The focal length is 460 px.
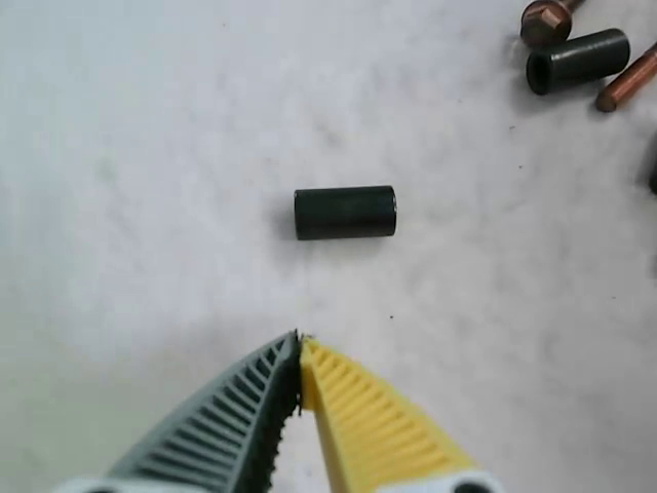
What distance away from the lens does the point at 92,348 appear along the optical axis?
15.2 centimetres

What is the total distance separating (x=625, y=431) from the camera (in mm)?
144

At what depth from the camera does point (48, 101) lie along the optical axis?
0.597 feet

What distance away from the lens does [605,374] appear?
14.9 cm

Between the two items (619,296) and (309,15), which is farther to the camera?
(309,15)

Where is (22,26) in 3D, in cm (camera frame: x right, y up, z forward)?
(-13.0, 9.3, 19.4)

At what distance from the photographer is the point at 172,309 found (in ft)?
0.511

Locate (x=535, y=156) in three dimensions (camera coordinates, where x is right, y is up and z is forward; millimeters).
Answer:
(77, 34, 174)

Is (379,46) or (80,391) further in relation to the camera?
(379,46)

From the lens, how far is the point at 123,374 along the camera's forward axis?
149mm

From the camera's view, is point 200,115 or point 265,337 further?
point 200,115

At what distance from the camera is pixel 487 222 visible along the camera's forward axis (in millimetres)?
166

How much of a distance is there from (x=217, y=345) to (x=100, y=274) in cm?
4.8

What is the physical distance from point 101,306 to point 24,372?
0.100 feet

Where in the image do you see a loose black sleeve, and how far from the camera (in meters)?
[346,213], 0.152 meters

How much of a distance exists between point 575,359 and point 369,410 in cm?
8.9

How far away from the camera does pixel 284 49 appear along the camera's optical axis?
0.190 meters

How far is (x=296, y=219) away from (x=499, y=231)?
0.073m
